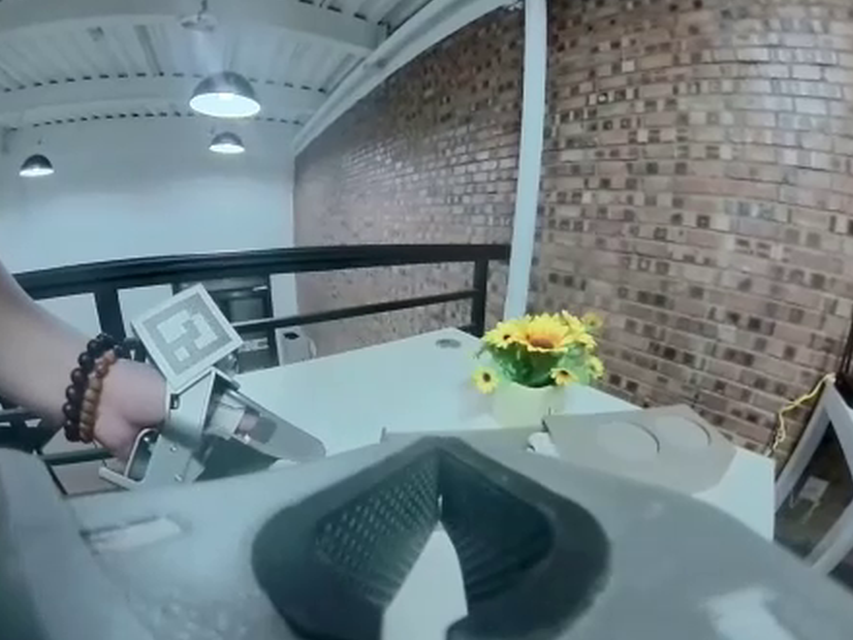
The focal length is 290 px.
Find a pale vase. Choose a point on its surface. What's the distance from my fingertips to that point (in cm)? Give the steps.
Where the fingertips would meet: at (425, 428), depth ≈ 10.7 cm
Pale vase: at (514, 404), depth ≈ 41.1 cm
Forward = object depth - fingertip depth = 41.1 - 10.7 = 30.4 cm
Right of the fingertips ≈ 11.1 cm
Down from the fingertips ≈ 11.5 cm
Distance = √(forward² + right² + down²) = √(30.4² + 11.1² + 11.5²) = 34.3 cm
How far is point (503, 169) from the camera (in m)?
1.409
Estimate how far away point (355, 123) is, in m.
2.675
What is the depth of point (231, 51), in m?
2.137
